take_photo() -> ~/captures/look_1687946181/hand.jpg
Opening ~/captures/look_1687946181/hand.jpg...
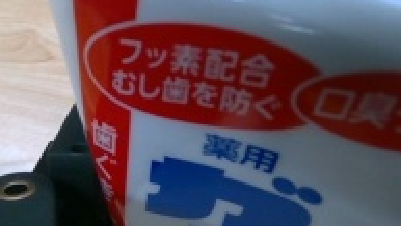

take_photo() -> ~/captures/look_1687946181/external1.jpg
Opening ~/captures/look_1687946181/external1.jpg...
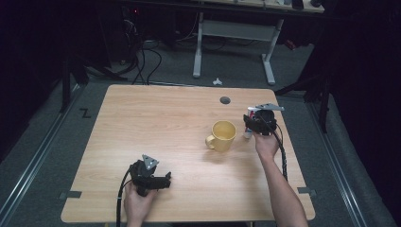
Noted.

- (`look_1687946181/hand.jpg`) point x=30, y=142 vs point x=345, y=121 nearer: point x=345, y=121
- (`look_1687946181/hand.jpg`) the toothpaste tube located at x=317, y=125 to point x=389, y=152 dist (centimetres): 0.8
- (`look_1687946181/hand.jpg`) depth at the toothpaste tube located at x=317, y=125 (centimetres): 5.1
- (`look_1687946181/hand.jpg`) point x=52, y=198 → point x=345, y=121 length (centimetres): 4.7
